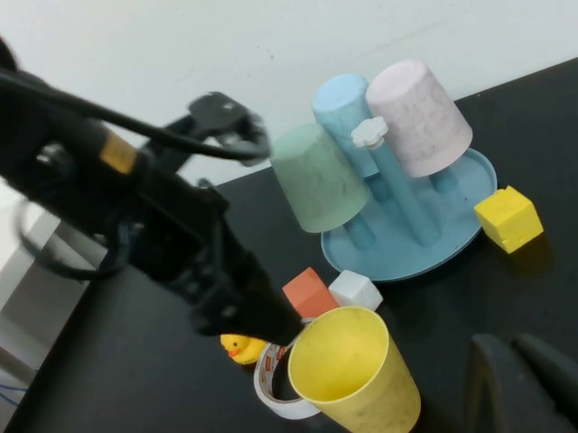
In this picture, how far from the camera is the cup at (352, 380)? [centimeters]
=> 38.0 centimetres
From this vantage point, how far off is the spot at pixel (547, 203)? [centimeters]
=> 44.5 centimetres
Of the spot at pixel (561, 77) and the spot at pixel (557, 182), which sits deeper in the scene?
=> the spot at pixel (561, 77)
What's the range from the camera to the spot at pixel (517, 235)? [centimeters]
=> 42.5 centimetres
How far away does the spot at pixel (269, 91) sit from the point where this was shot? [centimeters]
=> 69.6 centimetres
